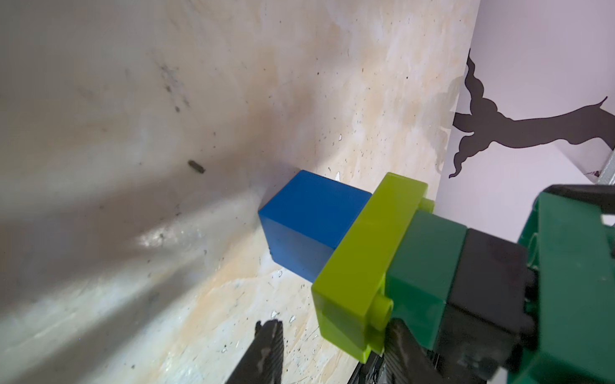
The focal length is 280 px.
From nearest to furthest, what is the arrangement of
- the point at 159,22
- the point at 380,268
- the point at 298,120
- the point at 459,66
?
the point at 159,22, the point at 380,268, the point at 298,120, the point at 459,66

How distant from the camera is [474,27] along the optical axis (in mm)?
457

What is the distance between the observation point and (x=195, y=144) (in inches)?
3.41

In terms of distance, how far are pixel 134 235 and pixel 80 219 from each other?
0.044 feet

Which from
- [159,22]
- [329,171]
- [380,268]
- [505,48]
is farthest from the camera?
[505,48]

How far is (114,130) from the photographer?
69 millimetres

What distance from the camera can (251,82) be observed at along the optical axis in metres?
0.097

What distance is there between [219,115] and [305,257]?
0.204ft

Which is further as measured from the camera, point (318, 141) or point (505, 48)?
point (505, 48)

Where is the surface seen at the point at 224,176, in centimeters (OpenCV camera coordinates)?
(-2.8, -0.5, 10.0)

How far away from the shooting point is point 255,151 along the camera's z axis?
0.108 meters

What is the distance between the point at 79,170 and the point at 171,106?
0.082ft

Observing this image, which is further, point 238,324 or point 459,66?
point 459,66

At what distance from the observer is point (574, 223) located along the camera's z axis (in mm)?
93

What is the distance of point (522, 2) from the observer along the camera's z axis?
44.2cm

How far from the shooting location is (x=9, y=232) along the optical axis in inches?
2.36

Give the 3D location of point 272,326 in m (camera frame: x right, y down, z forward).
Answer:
(-0.010, 0.039, 0.091)

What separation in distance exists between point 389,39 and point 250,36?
0.126 metres

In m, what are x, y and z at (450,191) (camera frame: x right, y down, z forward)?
(0.338, -0.002, 0.633)

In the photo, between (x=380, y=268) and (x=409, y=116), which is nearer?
(x=380, y=268)

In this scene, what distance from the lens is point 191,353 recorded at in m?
0.111

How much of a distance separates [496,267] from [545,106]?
57.2 cm
